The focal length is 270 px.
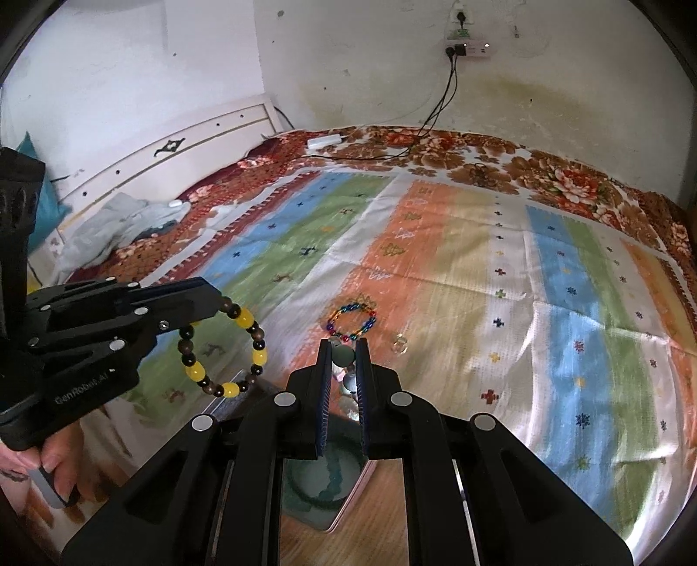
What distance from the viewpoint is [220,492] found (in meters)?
0.052

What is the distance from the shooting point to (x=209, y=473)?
5.0 cm

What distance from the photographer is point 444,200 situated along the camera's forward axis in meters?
0.589

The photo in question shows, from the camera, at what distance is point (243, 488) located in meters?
0.044

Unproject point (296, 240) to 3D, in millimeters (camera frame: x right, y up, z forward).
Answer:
(-100, 88, 508)

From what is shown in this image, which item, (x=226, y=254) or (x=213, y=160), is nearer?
(x=226, y=254)

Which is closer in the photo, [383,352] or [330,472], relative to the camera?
[330,472]

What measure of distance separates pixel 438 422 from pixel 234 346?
0.307m

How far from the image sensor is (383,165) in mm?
800

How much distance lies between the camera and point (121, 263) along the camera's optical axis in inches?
19.18

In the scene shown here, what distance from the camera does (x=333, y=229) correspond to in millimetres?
526

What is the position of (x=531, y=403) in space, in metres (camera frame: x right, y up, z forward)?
(0.203, -0.131, 0.223)

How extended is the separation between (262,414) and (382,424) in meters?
0.035

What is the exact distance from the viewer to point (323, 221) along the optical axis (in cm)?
55.5

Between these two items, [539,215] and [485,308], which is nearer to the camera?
[485,308]

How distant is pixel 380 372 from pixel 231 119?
127.4 centimetres

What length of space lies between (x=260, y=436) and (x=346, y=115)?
1.256 m

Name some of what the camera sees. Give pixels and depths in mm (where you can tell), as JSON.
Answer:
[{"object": "striped cloth", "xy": [351, 322], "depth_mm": 348}, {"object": "green bangle", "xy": [324, 483]}, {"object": "white headboard", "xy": [174, 157], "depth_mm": 780}, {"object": "pale stone bracelet", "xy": [343, 355]}, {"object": "small clear ring", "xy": [398, 344]}]
